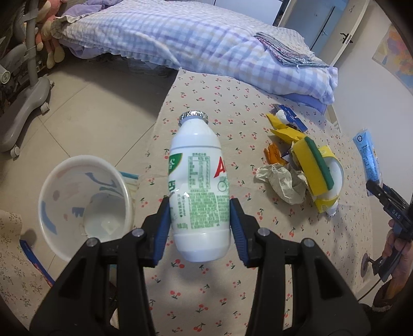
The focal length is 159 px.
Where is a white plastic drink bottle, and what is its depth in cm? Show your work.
Position in the image: (197, 181)
Endpoints: (168, 188), (229, 184)
Apparent size = √((229 - 168)² + (188 - 184)²) = 61 px
Physical size ≈ 4.4 cm
Distance = focal length × physical size / apparent size = 159 × 4.4 / 61 = 11.5 cm
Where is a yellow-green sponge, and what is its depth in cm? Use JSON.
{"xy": [316, 163], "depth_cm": 17.9}
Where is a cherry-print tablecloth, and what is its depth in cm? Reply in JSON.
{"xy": [232, 109], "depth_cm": 33.1}
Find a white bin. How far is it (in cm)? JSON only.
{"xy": [85, 201], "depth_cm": 31.9}
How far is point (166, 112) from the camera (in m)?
0.302
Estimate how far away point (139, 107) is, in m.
0.700
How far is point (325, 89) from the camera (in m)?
0.316
